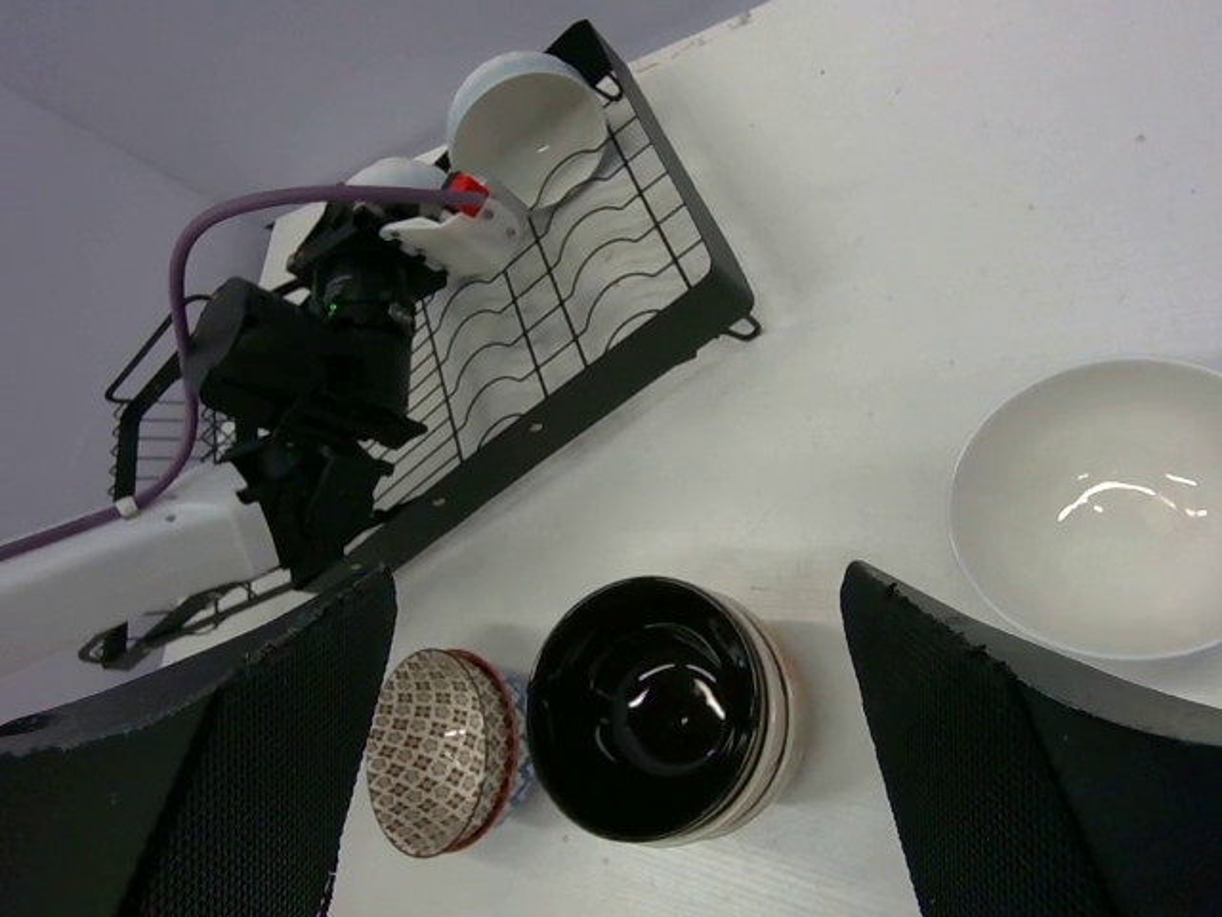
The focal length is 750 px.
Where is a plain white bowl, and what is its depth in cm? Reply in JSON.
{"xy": [527, 123], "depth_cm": 54.3}
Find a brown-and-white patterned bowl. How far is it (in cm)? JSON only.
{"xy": [426, 749], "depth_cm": 46.0}
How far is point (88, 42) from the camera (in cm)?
70.2
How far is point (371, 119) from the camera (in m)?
0.755
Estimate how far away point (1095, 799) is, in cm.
6.9
